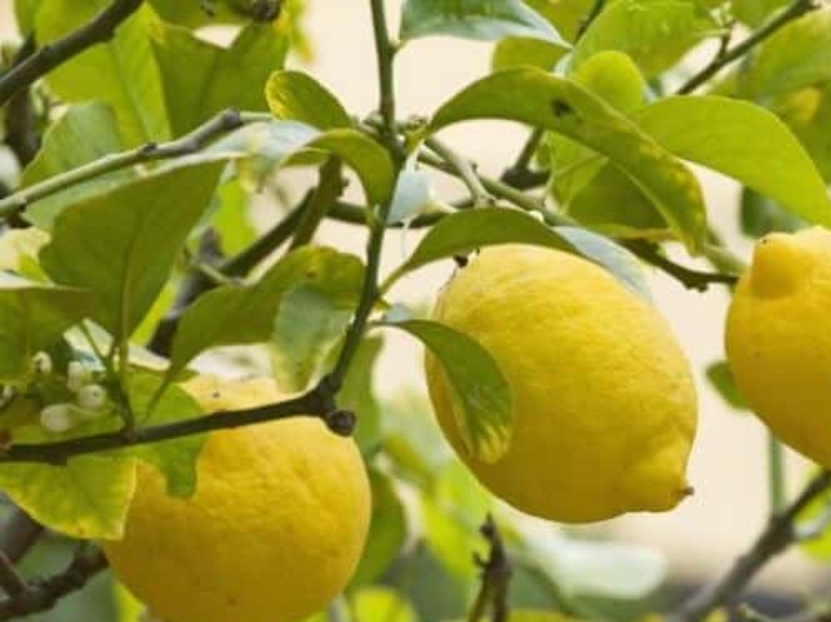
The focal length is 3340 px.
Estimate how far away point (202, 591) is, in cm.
96.8
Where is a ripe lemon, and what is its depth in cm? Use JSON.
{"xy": [572, 385], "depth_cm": 91.4}
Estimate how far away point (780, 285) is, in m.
0.952
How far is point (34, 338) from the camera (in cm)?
88.1
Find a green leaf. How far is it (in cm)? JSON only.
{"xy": [590, 132], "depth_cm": 87.1}
